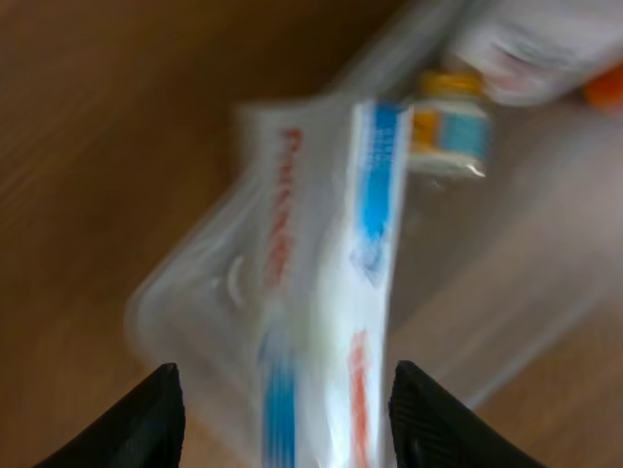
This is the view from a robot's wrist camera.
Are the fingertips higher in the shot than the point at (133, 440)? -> Yes.
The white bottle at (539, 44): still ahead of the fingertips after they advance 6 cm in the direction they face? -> Yes.
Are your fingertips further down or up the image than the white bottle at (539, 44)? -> Down.
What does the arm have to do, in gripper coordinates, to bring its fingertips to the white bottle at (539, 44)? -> Right 11.1 cm, up 6.6 cm and forward 13.3 cm.
